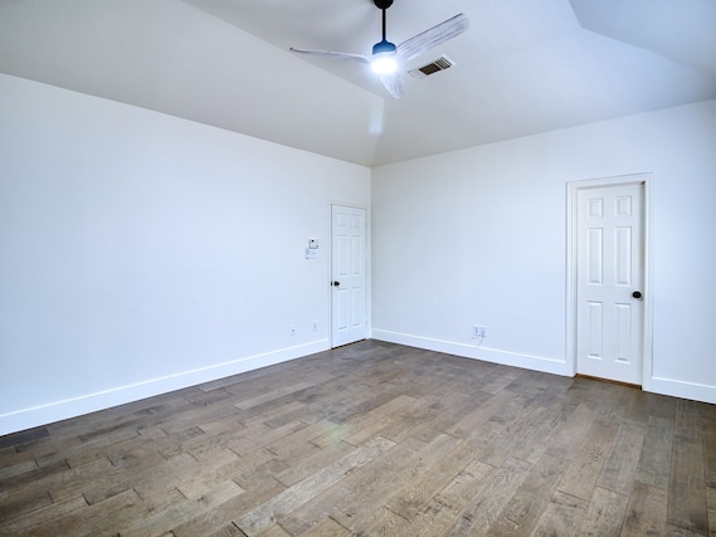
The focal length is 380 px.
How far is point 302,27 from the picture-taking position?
299 cm

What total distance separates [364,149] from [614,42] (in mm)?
3068

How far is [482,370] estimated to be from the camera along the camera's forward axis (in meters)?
4.46

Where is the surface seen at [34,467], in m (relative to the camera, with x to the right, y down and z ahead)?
(-2.13, 1.31, 2.45)

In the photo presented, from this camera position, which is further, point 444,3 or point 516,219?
point 516,219

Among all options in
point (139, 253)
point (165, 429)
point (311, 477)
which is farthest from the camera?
point (139, 253)

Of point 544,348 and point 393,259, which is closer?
point 544,348

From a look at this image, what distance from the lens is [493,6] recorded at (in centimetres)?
270

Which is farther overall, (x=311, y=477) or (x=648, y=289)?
(x=648, y=289)

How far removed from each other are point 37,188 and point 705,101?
18.9 ft

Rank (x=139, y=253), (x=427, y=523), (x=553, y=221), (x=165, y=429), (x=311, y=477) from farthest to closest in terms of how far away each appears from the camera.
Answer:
(x=553, y=221) > (x=139, y=253) > (x=165, y=429) > (x=311, y=477) > (x=427, y=523)

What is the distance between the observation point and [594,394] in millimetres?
3731

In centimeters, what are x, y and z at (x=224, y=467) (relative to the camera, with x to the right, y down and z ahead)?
(-87, 130, 245)

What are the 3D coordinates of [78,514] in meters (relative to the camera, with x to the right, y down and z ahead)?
(-1.50, 1.32, 1.99)

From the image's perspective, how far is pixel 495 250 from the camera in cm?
474

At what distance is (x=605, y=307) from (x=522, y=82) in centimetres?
250

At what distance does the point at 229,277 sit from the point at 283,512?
2.75 metres

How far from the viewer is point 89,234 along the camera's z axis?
10.6 ft

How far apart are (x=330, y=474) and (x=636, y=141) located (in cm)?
412

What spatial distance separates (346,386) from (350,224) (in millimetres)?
2632

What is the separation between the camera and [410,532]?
187 centimetres

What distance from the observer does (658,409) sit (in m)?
3.37

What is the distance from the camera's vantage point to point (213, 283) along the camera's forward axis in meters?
4.10
